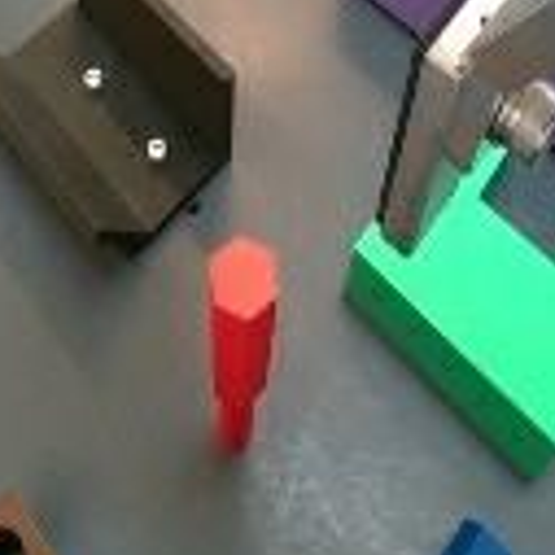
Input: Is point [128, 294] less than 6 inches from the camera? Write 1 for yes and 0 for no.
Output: 0
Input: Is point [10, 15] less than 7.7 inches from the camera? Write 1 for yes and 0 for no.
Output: 0
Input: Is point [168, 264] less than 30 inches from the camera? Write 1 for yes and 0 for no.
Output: 1
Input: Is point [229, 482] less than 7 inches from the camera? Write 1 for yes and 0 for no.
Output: 0
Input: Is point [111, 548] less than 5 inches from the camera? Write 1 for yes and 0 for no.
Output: 0
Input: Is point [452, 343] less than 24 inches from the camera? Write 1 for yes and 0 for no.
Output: 1
